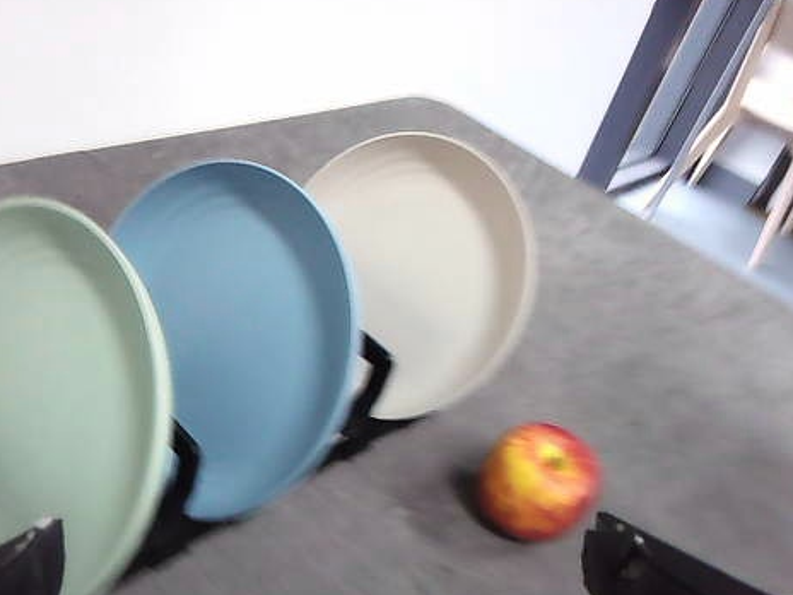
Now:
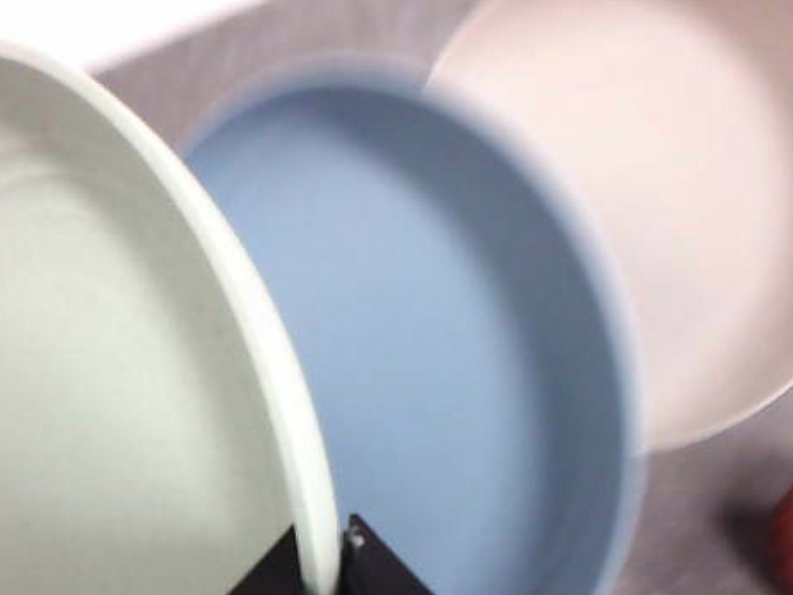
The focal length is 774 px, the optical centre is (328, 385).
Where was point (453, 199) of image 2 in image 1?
[287, 228]
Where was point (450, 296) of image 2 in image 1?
[281, 279]
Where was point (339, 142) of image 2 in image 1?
[233, 194]
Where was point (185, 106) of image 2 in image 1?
[144, 189]
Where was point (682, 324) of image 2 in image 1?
[433, 344]
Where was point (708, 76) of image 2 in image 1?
[459, 205]
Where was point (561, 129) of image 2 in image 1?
[378, 225]
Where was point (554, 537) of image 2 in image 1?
[314, 399]
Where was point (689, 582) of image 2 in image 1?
[424, 505]
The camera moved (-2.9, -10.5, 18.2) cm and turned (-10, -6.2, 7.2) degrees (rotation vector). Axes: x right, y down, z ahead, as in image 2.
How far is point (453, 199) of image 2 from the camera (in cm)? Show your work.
Same point in image 1: (287, 228)
Lens distortion: small
Corrected for the turn = (287, 228) rotated by (10, 6.2, -7.2) degrees = (342, 83)
Parallax in y = 83 - 199 = -116 px
Pixels from centre = 83 - 385 = -302 px
Depth = (focal length · move down - pixels from centre · move ahead) / parallax = (774 · (-10.5) - (-302) · 18.2) / (-116) = (-8127 - (-5496.4)) / (-116) = -2630.6 / (-116) = 22.7 cm
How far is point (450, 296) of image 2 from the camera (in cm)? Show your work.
Same point in image 1: (281, 279)
Lens distortion: small
Corrected for the turn = (281, 279) rotated by (10, 6.2, -7.2) degrees = (342, 139)
Parallax in y = 139 - 296 = -157 px
Pixels from centre = 139 - 385 = -246 px
Depth = (focal length · move down - pixels from centre · move ahead) / parallax = (774 · (-10.5) - (-246) · 18.2) / (-157) = (-8127 - (-4477.2)) / (-157) = -3649.8 / (-157) = 23.2 cm
